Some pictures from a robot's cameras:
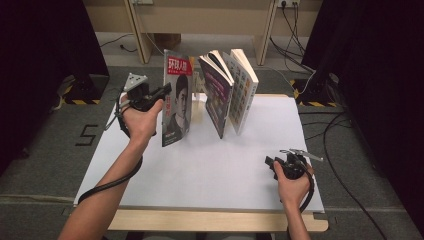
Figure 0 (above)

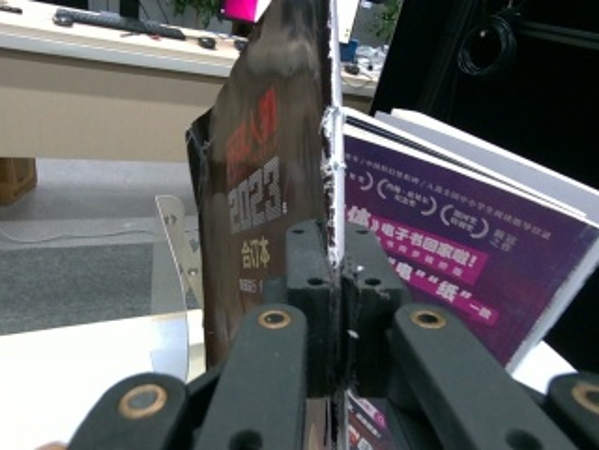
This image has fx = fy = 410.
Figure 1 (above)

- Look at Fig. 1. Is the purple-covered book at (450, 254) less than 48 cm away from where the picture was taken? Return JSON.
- {"answer": true}
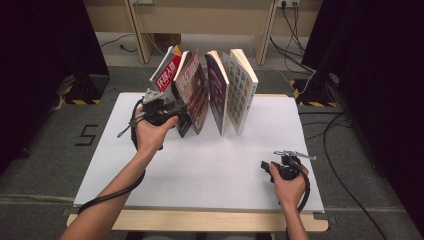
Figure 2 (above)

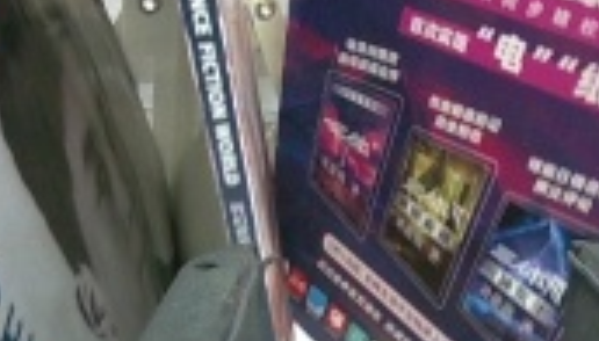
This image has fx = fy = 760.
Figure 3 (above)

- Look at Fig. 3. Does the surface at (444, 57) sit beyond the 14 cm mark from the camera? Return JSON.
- {"answer": true}
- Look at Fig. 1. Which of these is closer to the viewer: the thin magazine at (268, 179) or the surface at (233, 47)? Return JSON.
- {"answer": "thin magazine at (268, 179)"}
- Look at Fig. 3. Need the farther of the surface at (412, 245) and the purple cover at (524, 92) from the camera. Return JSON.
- {"answer": "surface at (412, 245)"}
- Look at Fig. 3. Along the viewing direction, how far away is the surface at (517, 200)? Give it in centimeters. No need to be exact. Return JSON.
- {"answer_cm": 26}
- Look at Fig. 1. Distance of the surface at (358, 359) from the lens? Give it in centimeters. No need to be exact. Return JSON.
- {"answer_cm": 8}
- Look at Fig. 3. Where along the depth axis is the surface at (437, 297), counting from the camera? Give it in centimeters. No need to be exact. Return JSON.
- {"answer_cm": 30}
